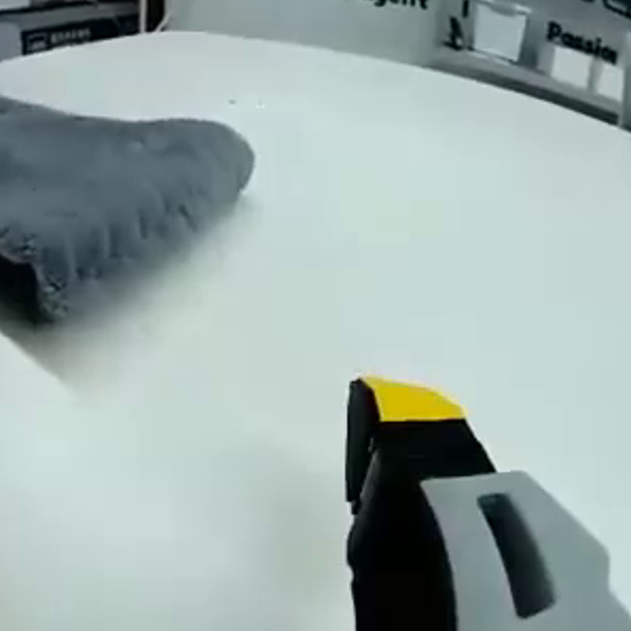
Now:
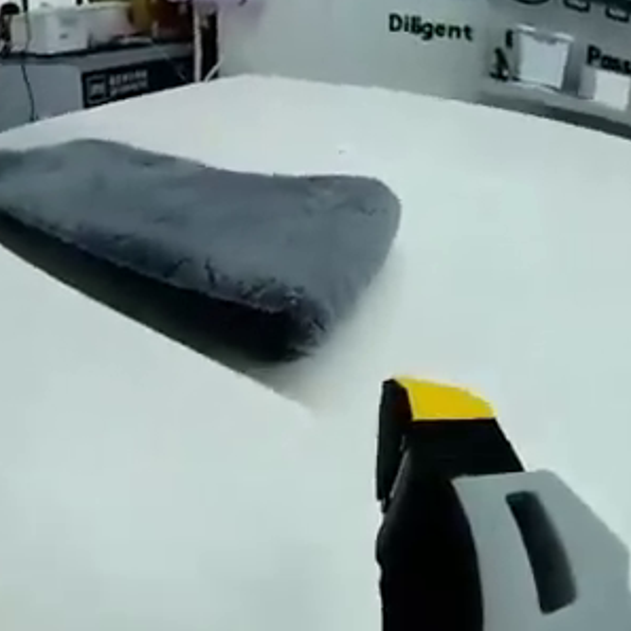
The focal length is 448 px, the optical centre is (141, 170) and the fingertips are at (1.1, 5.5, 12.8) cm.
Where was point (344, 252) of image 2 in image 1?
[134, 199]
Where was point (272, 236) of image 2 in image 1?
[74, 182]
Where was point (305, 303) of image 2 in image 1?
[40, 254]
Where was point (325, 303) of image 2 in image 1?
[71, 254]
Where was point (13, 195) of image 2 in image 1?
out of view
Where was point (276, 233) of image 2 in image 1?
[79, 179]
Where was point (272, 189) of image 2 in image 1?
[99, 133]
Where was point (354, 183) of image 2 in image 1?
[195, 127]
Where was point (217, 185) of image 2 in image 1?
[51, 131]
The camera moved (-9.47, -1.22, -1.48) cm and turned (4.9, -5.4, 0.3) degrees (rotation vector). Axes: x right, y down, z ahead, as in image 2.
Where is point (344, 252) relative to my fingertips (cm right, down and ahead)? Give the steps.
Same point in image 1: (134, 199)
Lens distortion: too large to triangulate
Estimated depth ≈ 22.4 cm
Right of the camera ≈ 11.1 cm
Down from the camera ≈ 4.5 cm
Offset = (right, down, depth) − fingertips = (11.1, 4.5, 22.4) − (1.1, 5.5, 12.8) = (10.0, -1.0, 9.6) cm
Between the fingers? no
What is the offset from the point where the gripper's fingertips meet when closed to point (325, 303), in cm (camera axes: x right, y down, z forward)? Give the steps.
Same point in image 1: (71, 254)
Lens distortion: too large to triangulate
Estimated depth ≈ 18.4 cm
Right of the camera ≈ 8.3 cm
Down from the camera ≈ 6.0 cm
Offset = (right, down, depth) − fingertips = (8.3, 6.0, 18.4) − (1.1, 5.5, 12.8) = (7.2, 0.5, 5.6) cm
Between the fingers? no
